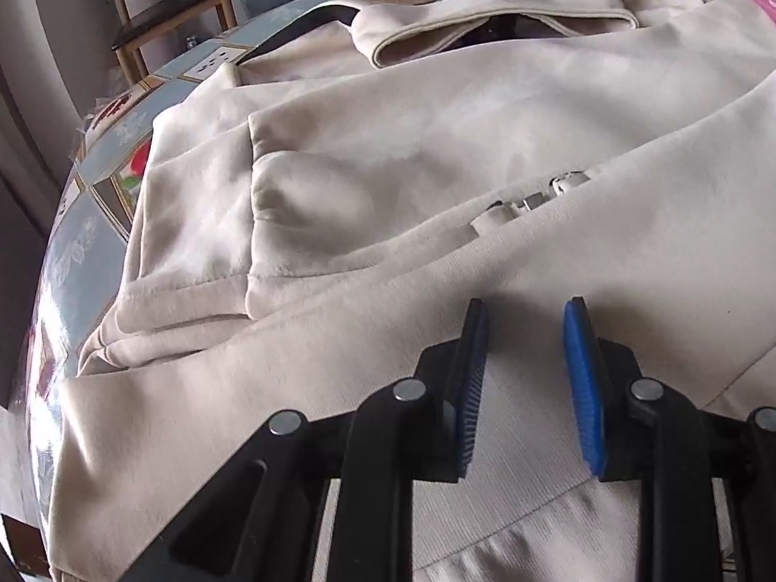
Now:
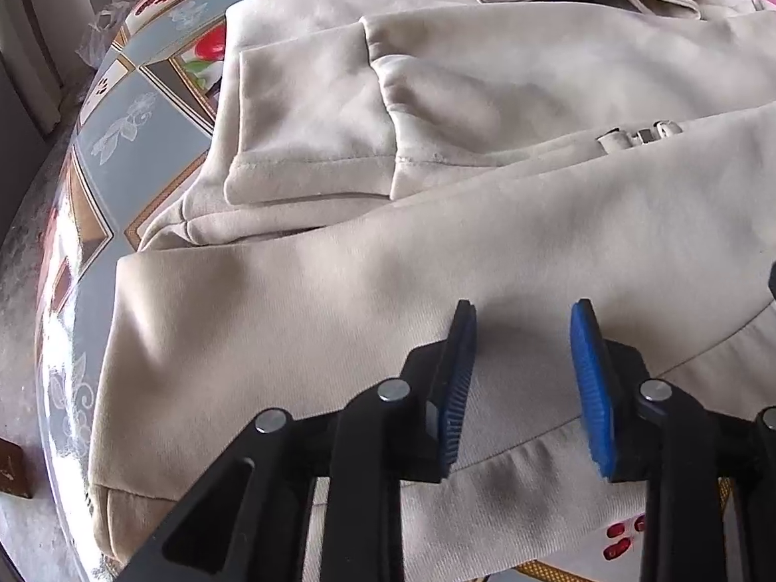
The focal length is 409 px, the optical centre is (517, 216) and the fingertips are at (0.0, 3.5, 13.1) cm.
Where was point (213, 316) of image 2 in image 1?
[128, 432]
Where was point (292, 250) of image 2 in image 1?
[176, 373]
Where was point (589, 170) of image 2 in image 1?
[451, 262]
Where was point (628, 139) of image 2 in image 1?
[511, 211]
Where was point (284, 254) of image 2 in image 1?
[171, 378]
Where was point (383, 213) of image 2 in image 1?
[240, 338]
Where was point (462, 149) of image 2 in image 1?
[315, 254]
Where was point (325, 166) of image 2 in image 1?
[188, 291]
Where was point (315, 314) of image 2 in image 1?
[202, 433]
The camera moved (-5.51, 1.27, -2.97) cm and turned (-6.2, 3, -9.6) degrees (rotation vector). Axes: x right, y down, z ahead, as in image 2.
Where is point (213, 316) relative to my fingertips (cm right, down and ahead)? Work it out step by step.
Same point in image 1: (128, 432)
Lens distortion: too large to triangulate
Depth ≈ 10.9 cm
Right of the camera ≈ -10.5 cm
Down from the camera ≈ 3.4 cm
From the fingertips = (right, down, depth) − fingertips = (-10.5, 3.4, 10.9) − (0.0, 3.5, 13.1) = (-10.5, -0.1, -2.2) cm
Would closing now pinch that exact spot? no
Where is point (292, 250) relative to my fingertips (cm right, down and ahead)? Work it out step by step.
Same point in image 1: (176, 373)
Lens distortion: too large to triangulate
Depth ≈ 12.9 cm
Right of the camera ≈ -8.0 cm
Down from the camera ≈ 1.2 cm
From the fingertips = (right, down, depth) − fingertips = (-8.0, 1.2, 12.9) − (0.0, 3.5, 13.1) = (-8.0, -2.3, -0.2) cm
Would closing now pinch that exact spot? no
